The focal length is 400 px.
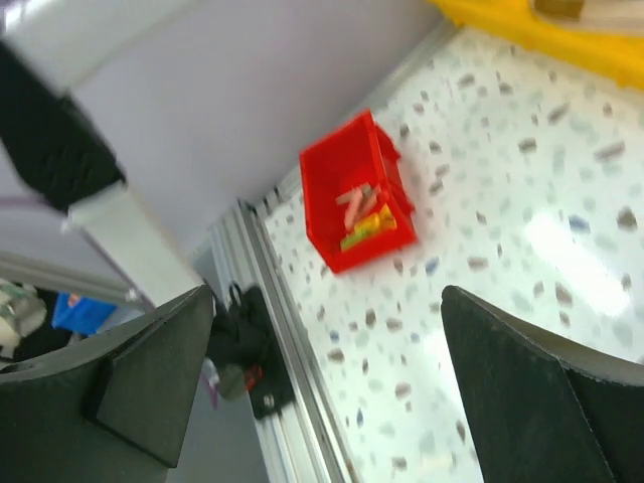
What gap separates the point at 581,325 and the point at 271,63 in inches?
20.50

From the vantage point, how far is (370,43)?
0.616m

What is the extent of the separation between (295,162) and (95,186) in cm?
44.7

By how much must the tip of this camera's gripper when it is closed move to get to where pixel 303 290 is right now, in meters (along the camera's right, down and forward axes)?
(-0.037, 0.044, 0.430)

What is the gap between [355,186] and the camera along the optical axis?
57.3 centimetres

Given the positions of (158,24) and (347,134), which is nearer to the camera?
(158,24)

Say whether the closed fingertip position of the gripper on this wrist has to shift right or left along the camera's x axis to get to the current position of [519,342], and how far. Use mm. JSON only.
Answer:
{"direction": "right", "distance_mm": 47}

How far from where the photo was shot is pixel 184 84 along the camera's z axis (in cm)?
56.3

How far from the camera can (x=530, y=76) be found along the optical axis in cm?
46.8

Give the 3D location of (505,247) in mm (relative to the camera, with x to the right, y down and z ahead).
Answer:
(187, -1, 420)

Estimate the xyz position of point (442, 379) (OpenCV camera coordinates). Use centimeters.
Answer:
(11.8, 13.9, 41.4)

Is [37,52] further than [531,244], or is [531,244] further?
[531,244]

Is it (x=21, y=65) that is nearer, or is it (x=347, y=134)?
(x=21, y=65)

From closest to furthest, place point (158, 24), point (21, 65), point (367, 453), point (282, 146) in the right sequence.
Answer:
point (21, 65) → point (158, 24) → point (367, 453) → point (282, 146)

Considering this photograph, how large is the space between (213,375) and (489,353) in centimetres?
59.2

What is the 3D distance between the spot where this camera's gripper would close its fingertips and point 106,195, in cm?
26.8

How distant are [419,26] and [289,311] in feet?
1.608

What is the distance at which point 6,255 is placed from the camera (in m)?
0.614

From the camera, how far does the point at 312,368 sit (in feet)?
1.716

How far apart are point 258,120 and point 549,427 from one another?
0.638 metres

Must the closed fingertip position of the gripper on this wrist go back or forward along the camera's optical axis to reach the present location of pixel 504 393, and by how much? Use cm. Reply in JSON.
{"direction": "back", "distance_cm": 5.5}

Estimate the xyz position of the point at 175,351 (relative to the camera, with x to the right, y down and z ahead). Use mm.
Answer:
(-44, 30, 112)

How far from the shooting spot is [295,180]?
0.687 meters

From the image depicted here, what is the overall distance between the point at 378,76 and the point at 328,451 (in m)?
0.572

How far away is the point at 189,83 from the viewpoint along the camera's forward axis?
0.564 metres

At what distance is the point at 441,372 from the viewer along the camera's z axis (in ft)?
1.368

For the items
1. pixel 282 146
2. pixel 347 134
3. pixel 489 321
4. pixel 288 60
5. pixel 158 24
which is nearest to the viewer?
pixel 489 321
